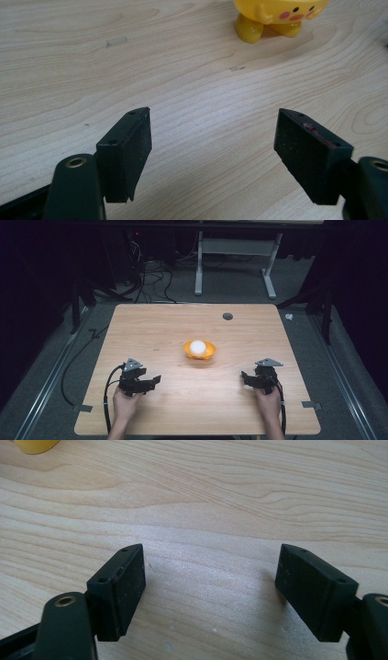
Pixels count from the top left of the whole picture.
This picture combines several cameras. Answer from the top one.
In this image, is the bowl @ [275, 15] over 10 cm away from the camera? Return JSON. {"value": true}
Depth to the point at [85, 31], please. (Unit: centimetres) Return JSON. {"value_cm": 20}
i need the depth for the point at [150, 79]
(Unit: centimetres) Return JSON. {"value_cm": 18}
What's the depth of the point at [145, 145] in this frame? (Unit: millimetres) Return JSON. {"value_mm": 92}
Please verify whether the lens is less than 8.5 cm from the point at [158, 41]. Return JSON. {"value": false}
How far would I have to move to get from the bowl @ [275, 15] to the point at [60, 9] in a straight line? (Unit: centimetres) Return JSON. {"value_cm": 22}
